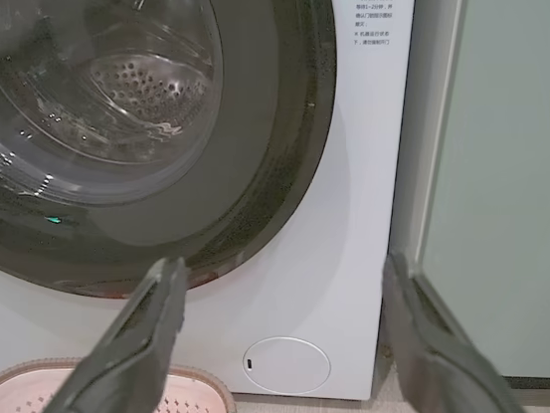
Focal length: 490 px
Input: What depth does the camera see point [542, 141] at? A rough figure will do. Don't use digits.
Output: forty-four centimetres
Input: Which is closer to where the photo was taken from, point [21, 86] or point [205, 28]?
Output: point [205, 28]
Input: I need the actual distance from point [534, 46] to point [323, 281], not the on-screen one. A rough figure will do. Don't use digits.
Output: thirty-one centimetres
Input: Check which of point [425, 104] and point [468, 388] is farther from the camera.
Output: point [425, 104]
